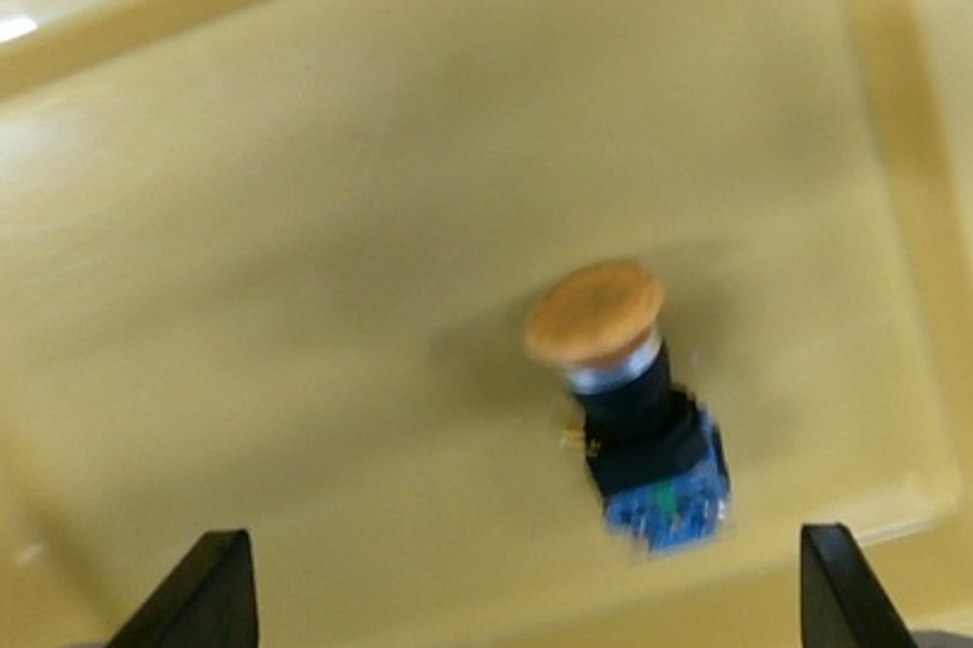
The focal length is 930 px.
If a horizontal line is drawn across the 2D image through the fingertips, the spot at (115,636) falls below it.
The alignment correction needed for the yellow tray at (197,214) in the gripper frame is 9.9 centimeters left and 4.6 centimeters up.
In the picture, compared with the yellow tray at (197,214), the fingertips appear lower.
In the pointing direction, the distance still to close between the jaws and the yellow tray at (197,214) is 10.3 centimeters.
